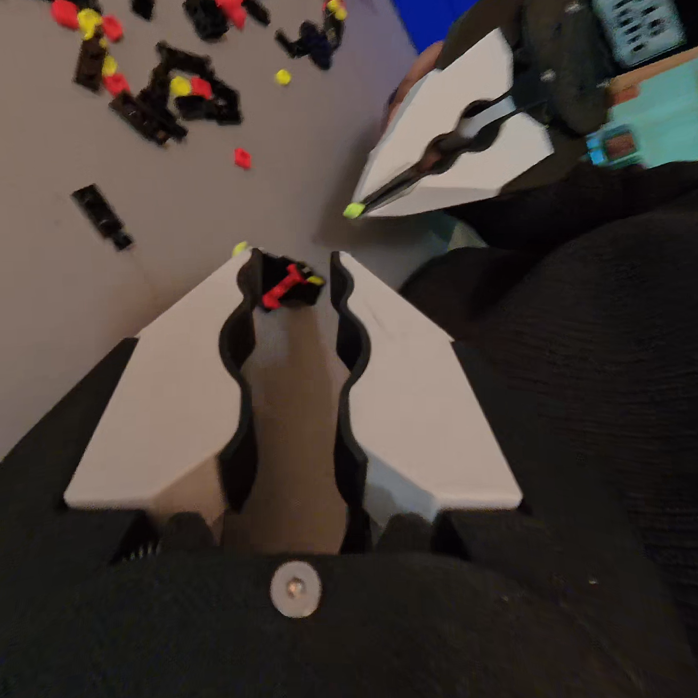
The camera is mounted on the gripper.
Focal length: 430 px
Estimate the camera's range to point 646,177. [cm] Say it as you would aloud. Thirty-six centimetres
Point 537,174 or point 517,440: which one is farther away from the camera? Point 537,174
What's the z-distance of point 247,86 from the camera? [cm] Say it as you would aloud. Twenty centimetres
Distance of point 466,17 from camera < 30 centimetres? Yes
Is point 76,46 nearer than 27 centimetres to the camera or not? Yes
distance point 517,440 and point 466,17
[cm] Say it as you would aloud. Nineteen centimetres
How far away from the viewer does point 396,446 sit? [cm] Say it as you would aloud. Eight centimetres
